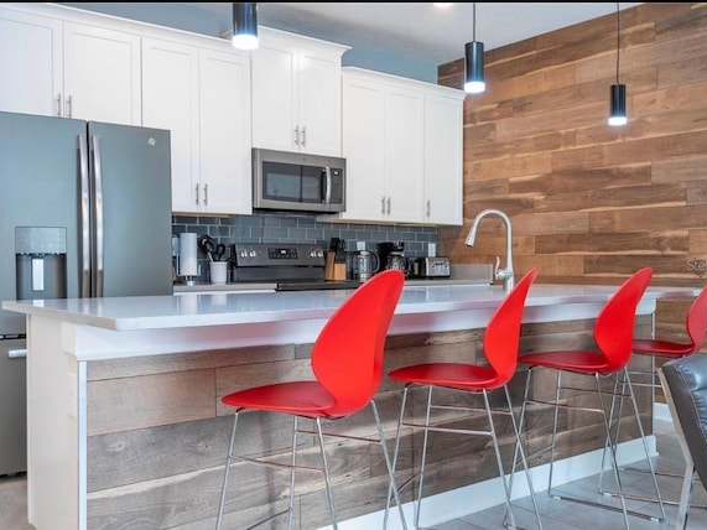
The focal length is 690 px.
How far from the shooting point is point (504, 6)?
4.60 metres

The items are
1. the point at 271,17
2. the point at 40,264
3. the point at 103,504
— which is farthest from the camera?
the point at 271,17

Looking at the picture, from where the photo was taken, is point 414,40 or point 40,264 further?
point 414,40

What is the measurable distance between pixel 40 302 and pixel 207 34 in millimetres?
2851

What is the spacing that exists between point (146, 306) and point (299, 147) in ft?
9.38

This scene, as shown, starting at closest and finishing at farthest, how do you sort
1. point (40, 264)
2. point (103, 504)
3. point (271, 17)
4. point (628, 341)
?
point (103, 504) → point (628, 341) → point (40, 264) → point (271, 17)

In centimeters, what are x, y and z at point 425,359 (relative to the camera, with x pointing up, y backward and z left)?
(-38, -274, -28)

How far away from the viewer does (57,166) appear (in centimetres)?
345

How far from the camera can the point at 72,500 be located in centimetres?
199

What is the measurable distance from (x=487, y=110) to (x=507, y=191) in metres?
0.70

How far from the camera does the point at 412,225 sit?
19.1 feet

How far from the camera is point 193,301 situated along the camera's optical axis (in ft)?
7.38

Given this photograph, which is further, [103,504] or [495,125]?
[495,125]

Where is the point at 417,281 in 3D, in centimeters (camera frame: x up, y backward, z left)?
(-12, -514, -48)

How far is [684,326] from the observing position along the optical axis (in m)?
4.39

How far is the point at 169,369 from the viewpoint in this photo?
208 cm

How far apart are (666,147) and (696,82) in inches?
16.8

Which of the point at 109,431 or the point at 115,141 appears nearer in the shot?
the point at 109,431

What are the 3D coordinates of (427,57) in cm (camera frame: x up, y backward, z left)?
(172, -576, -62)

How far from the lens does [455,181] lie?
571cm

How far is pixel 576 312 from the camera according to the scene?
133 inches

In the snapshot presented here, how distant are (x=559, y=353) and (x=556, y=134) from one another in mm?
2623

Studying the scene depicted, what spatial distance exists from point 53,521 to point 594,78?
4.30 metres
